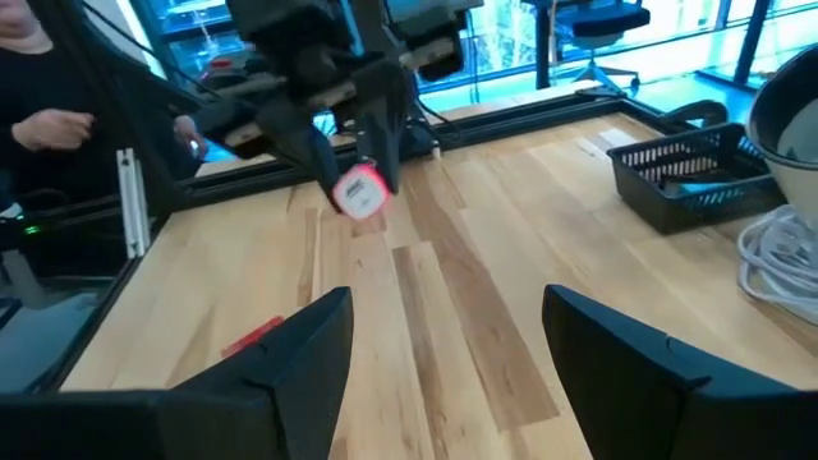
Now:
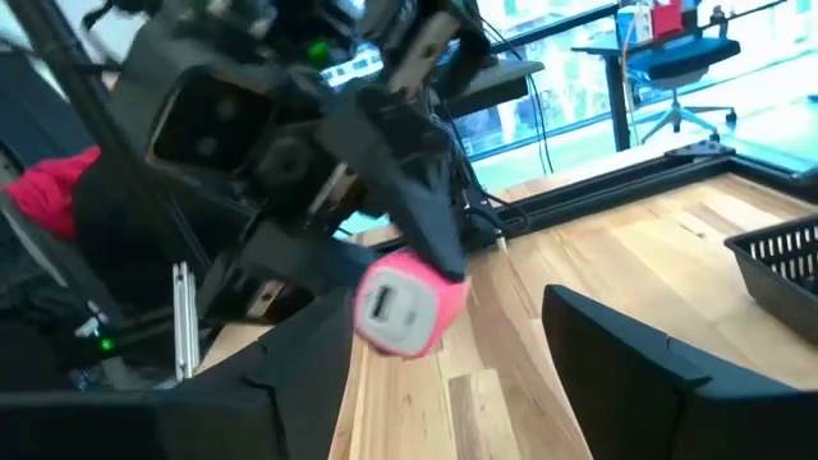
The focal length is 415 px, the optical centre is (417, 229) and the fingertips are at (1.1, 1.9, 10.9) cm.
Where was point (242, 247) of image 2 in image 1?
[261, 102]
